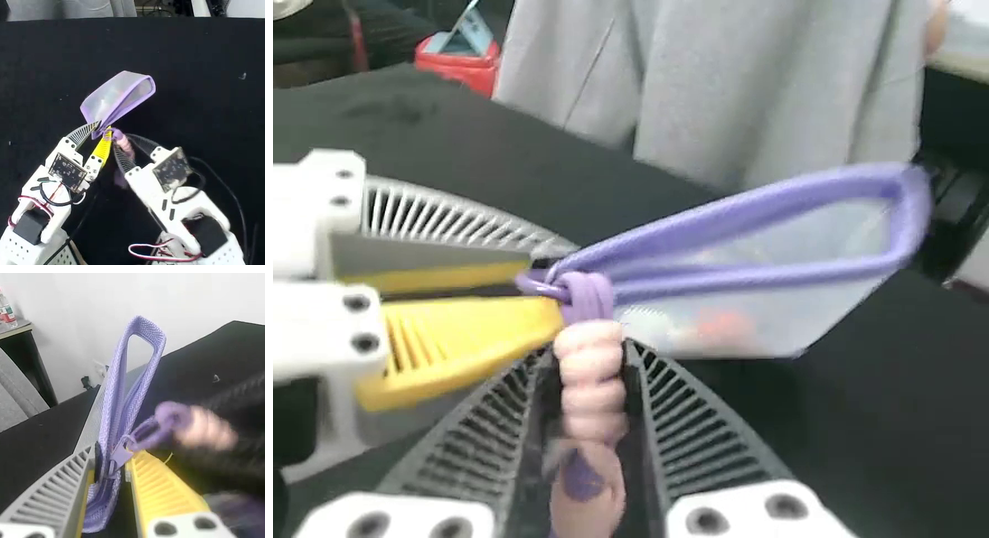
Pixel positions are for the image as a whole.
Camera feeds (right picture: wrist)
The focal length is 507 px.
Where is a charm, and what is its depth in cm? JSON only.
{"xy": [589, 382], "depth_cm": 12.1}
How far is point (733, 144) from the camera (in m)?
0.651
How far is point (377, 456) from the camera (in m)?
0.250
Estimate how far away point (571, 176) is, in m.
0.466
